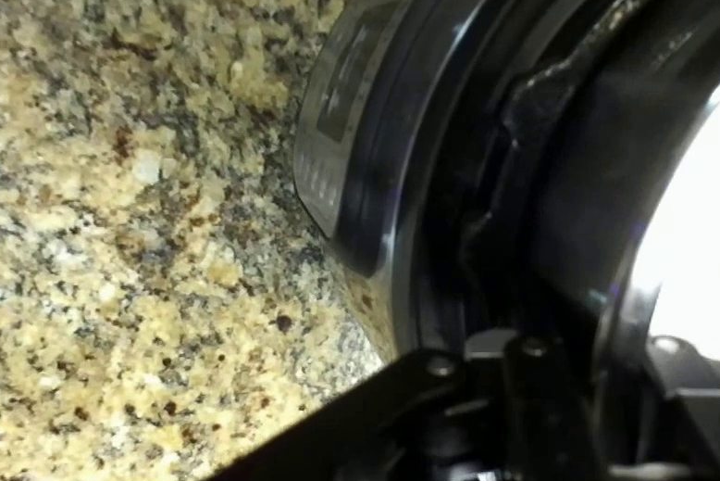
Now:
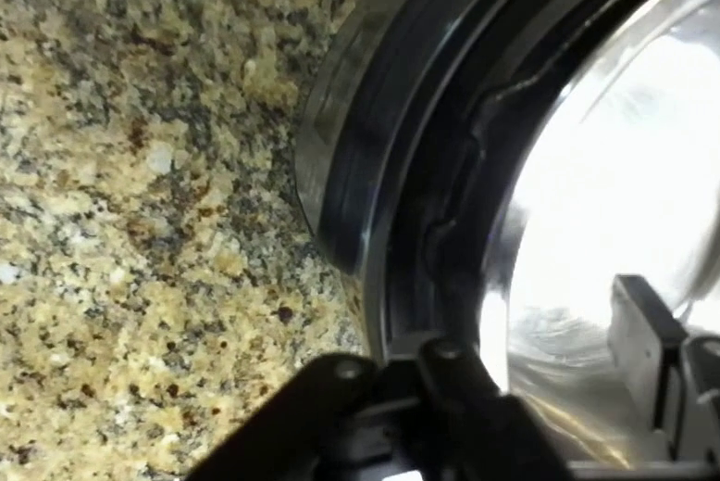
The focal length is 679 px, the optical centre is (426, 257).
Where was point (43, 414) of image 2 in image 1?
[35, 441]
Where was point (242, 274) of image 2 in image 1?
[238, 284]
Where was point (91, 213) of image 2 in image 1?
[76, 228]
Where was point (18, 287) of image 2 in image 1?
[3, 310]
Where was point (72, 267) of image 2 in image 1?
[59, 285]
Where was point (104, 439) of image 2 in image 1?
[100, 463]
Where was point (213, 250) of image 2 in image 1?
[206, 261]
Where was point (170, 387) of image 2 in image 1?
[168, 405]
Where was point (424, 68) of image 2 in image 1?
[445, 56]
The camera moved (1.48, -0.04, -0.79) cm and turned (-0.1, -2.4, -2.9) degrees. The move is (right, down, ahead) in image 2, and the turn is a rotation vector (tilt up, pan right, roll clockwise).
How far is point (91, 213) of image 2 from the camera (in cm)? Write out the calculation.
Match in image 1: (76, 228)
Lens distortion: small
Corrected for the turn = (76, 228) rotated by (0.1, 2.4, 2.9) degrees = (113, 211)
Parallax in x = 113 - 91 = 22 px
Pixels from centre = 113 - 426 = -313 px
Depth = (focal length * move right - pixels from centre * move ahead) / parallax = (679 * 1.48 - (-313) * (-0.79)) / 22 = (1004.92 - 247.27) / 22 = 757.65 / 22 = 34.4 cm
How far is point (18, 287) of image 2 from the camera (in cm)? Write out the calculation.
Match in image 1: (3, 310)
Lens distortion: small
Corrected for the turn = (3, 310) rotated by (0.1, 2.4, 2.9) degrees = (39, 287)
Parallax in x = 39 - 18 = 21 px
Pixels from centre = 39 - 426 = -387 px
Depth = (focal length * move right - pixels from centre * move ahead) / parallax = (679 * 1.48 - (-387) * (-0.79)) / 21 = (1004.92 - 305.73) / 21 = 699.19 / 21 = 33.3 cm
